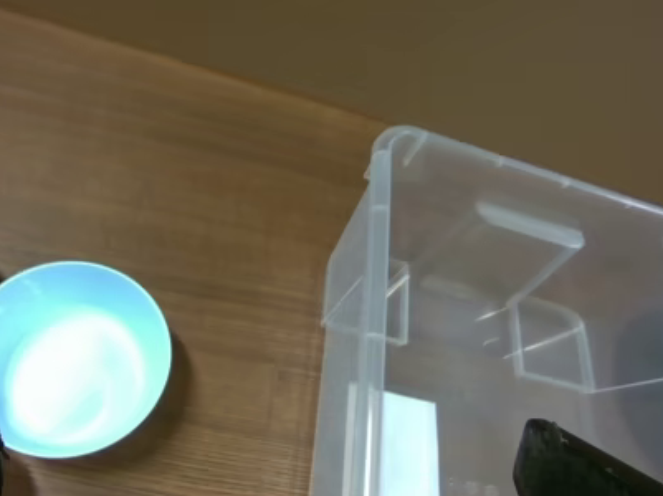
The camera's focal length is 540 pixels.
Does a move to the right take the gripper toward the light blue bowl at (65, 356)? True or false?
false

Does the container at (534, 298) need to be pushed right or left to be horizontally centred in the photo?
left

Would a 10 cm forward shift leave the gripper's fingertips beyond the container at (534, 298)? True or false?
false

